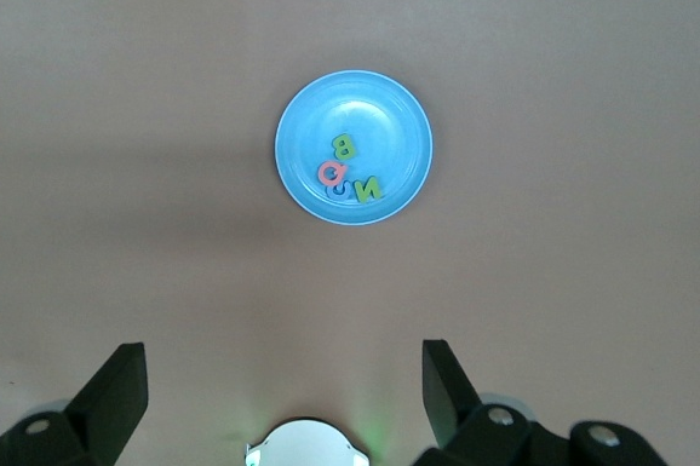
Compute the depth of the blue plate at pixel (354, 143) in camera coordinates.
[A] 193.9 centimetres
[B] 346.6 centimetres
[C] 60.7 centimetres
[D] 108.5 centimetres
[C] 60.7 centimetres
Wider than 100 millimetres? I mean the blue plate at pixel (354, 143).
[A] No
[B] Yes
[B] Yes
